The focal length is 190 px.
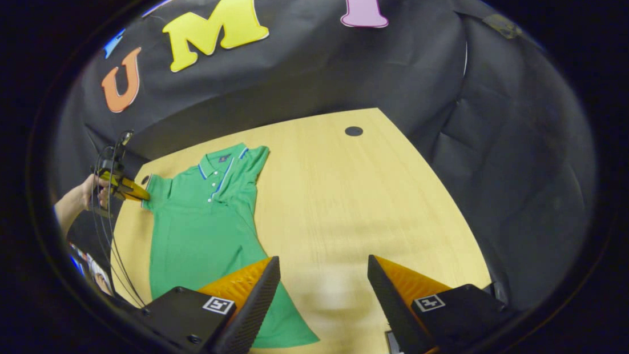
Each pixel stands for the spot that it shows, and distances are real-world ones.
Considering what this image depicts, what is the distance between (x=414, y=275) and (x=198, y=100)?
711 millimetres

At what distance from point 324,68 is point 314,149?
0.979 feet

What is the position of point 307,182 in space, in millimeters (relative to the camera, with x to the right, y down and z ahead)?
(-15, 14, 404)

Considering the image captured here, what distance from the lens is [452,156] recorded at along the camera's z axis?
0.651 metres

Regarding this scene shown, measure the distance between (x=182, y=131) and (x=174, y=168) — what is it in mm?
168

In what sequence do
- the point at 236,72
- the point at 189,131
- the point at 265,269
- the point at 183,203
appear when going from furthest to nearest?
1. the point at 189,131
2. the point at 236,72
3. the point at 183,203
4. the point at 265,269

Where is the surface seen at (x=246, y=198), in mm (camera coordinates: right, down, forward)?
(-149, 54, 378)

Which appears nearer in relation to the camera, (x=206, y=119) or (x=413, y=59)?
(x=413, y=59)

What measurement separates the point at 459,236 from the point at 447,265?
0.070 meters

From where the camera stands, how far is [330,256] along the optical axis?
27.4 centimetres

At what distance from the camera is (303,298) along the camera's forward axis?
22.6 cm

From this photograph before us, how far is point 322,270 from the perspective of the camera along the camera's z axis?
0.848 feet

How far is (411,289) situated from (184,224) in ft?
1.516

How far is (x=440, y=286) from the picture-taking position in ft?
0.234

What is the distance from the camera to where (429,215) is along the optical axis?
29.1cm

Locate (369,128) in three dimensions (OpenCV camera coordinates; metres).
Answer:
(0.169, -0.169, 0.530)

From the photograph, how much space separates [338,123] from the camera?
0.574 metres

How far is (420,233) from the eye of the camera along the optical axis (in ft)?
0.890

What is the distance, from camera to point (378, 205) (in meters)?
0.331

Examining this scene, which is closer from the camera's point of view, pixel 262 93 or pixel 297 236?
pixel 297 236

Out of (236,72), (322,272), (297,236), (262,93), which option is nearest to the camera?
(322,272)

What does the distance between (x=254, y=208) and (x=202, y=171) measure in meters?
0.262

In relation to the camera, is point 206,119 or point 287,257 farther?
point 206,119
